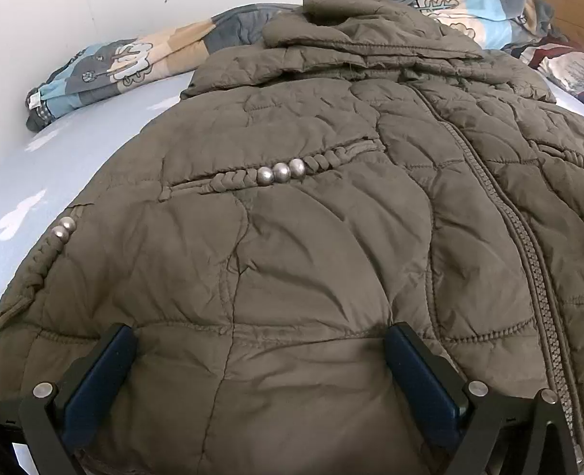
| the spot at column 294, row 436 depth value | 3 inches. |
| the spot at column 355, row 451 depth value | 3 inches. |
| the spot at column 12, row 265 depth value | 7 inches. |
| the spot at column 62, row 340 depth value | 4 inches. |
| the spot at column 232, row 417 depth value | 3 inches. |
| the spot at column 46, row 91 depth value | 22 inches. |
